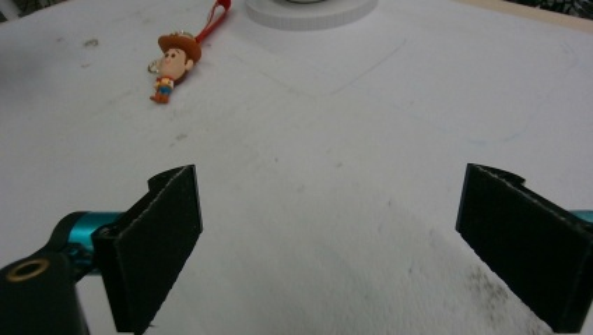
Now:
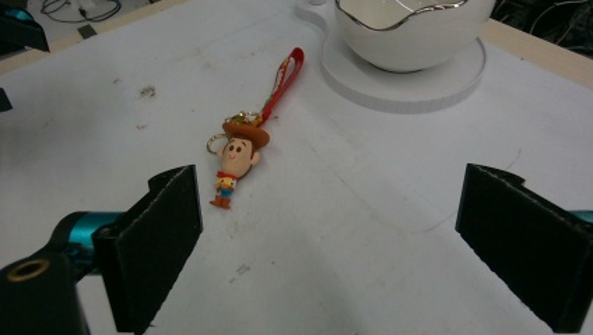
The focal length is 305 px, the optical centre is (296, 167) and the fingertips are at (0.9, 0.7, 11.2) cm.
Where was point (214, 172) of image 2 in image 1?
[154, 81]
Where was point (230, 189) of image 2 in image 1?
[167, 87]
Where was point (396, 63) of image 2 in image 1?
out of view
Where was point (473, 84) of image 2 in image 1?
[370, 1]
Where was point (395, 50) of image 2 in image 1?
out of view
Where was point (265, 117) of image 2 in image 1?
[198, 41]
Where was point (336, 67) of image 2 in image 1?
[258, 4]
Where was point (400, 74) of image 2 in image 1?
[310, 3]
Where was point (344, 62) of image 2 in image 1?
[265, 1]
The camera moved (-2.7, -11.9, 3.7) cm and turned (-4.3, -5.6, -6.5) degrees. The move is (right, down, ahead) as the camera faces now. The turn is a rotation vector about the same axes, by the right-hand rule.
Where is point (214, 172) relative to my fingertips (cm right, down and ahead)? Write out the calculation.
In image 1: (154, 81)
Lens distortion: small
Corrected for the turn = (154, 81) rotated by (4.3, 5.6, 6.5) degrees = (197, 46)
Shift in y = 46 - 172 = -126 px
Pixels from centre = 46 - 167 = -121 px
Depth = (focal length * move down - pixels from centre * move ahead) / shift = (305 * (-11.9) - (-121) * 3.7) / (-126) = (-3629.5 - (-447.7)) / (-126) = -3181.8 / (-126) = 25.3 cm
Right of the camera = (x - centre x) * depth / focal length = (214 - 296) * 25.3 / 305 = -6.8 cm
Down from the camera = (y - centre y) * depth / focal length = (172 - 167) * 25.3 / 305 = 0.4 cm
From the fingertips = (right, down, depth) - fingertips = (-6.8, 0.4, 25.3) - (0.9, 0.7, 11.2) = (-7.7, -0.3, 14.1) cm
Between the fingers? no
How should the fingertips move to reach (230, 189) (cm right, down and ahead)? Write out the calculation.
In image 1: (167, 87)
Lens distortion: small
Corrected for the turn = (167, 87) rotated by (4.3, 5.6, 6.5) degrees = (209, 53)
Shift in y = 53 - 189 = -136 px
Pixels from centre = 53 - 167 = -114 px
Depth = (focal length * move down - pixels from centre * move ahead) / shift = (305 * (-11.9) - (-114) * 3.7) / (-136) = (-3629.5 - (-421.8)) / (-136) = -3207.7 / (-136) = 23.6 cm
Right of the camera = (x - centre x) * depth / focal length = (230 - 296) * 23.6 / 305 = -5.1 cm
Down from the camera = (y - centre y) * depth / focal length = (189 - 167) * 23.6 / 305 = 1.7 cm
From the fingertips = (right, down, depth) - fingertips = (-5.1, 1.7, 23.6) - (0.9, 0.7, 11.2) = (-6.0, 1.0, 12.4) cm
Between the fingers? no
